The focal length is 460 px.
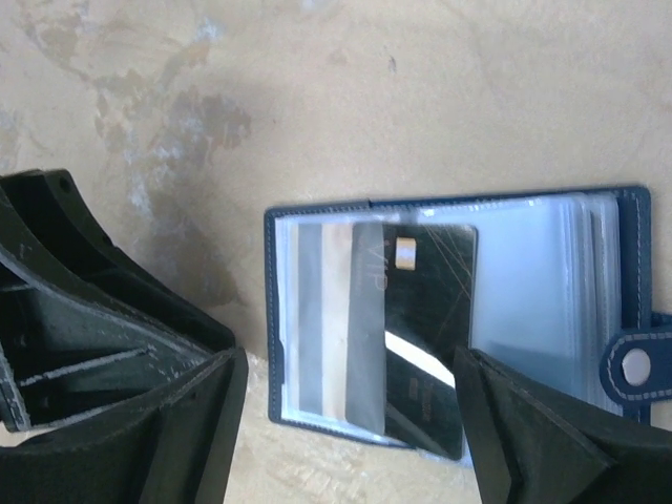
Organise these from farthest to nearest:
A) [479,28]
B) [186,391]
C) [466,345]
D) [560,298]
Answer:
[479,28] > [466,345] > [560,298] > [186,391]

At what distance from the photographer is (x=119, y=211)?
28.4 cm

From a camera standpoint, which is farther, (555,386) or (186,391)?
(555,386)

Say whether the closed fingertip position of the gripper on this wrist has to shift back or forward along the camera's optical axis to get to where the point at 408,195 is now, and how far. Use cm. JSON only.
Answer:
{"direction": "forward", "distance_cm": 4.6}

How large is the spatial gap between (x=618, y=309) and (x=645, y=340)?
14 mm

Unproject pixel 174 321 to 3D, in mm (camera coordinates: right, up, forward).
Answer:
(-77, -33, 220)

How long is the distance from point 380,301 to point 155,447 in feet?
0.370

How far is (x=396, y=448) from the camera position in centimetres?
19.2

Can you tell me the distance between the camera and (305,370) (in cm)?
20.8

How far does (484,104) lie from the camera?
176mm

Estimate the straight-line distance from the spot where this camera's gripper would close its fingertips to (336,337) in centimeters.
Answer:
5.2

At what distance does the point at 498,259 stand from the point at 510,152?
4.8 cm

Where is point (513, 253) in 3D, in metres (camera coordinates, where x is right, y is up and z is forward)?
(0.058, -0.001, 0.145)

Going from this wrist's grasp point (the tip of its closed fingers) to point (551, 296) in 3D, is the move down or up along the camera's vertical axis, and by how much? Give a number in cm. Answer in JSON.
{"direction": "up", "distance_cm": 2.4}

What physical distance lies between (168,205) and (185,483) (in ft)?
0.636

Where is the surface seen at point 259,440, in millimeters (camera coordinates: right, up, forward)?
(-38, -95, 230)

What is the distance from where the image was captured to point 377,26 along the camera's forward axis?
0.199 m

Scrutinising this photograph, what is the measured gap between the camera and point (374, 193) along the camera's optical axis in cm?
20.0

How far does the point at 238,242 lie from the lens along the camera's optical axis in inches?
9.34

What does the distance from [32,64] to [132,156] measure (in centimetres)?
13.4

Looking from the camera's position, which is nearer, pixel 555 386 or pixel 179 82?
pixel 555 386

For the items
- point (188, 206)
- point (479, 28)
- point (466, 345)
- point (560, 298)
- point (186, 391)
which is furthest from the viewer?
point (188, 206)

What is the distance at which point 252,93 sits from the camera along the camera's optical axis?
9.18 inches

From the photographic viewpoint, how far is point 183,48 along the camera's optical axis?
0.257 metres

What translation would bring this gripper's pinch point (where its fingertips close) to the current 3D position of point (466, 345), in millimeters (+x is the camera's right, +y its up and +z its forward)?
(41, 5, 11)

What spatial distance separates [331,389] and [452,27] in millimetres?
160
